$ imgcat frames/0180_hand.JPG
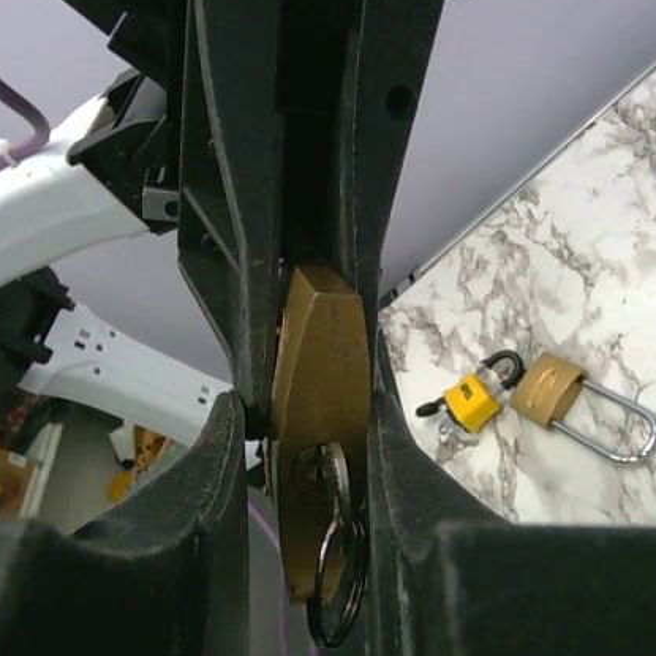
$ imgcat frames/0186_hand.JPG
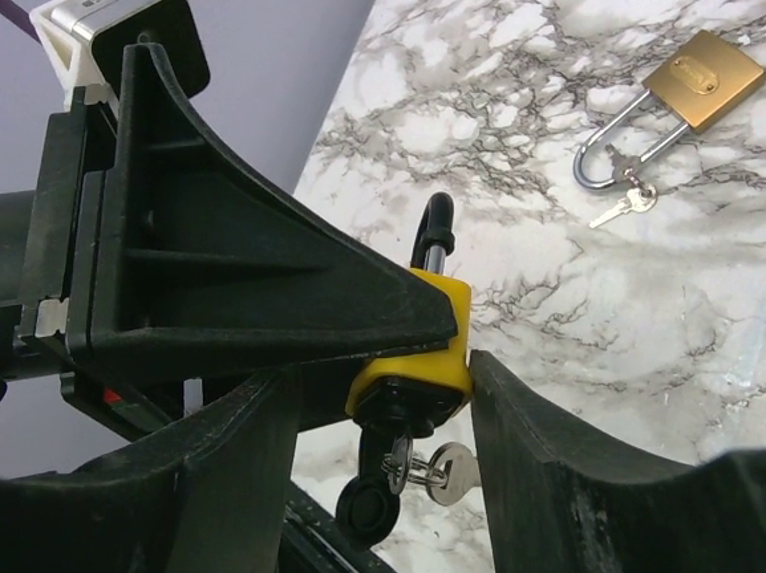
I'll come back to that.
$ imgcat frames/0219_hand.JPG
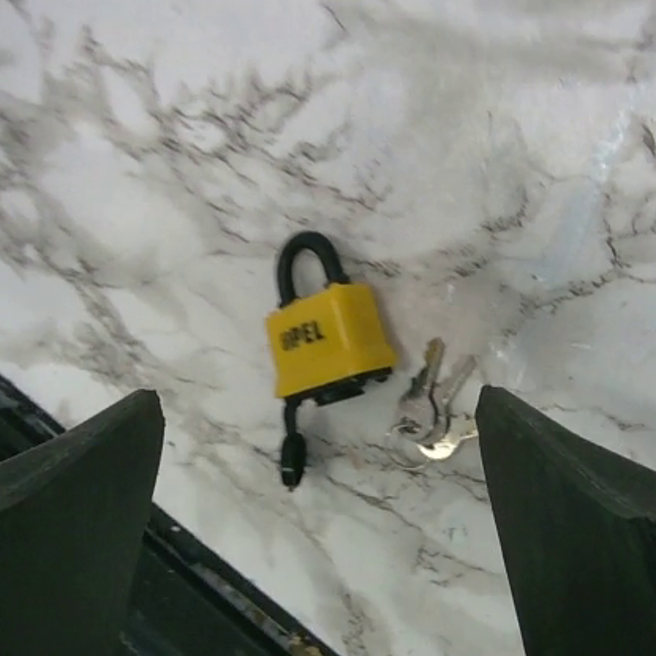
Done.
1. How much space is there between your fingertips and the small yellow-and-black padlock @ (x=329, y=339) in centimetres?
7.8
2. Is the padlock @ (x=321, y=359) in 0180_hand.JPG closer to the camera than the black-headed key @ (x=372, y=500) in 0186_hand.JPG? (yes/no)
yes
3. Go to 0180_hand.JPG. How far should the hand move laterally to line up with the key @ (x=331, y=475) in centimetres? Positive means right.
+0.3
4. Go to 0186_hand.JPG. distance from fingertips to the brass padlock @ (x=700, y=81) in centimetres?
28.6
